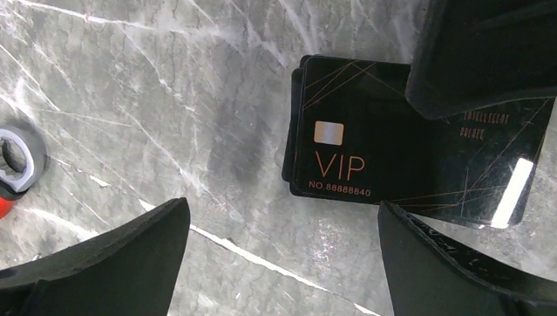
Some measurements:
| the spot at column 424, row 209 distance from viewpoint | 14.7 centimetres |
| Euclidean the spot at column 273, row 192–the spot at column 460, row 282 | 10.3 centimetres |
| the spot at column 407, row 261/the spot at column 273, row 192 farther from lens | the spot at column 273, row 192 |
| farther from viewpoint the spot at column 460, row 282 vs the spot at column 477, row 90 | the spot at column 477, row 90 |
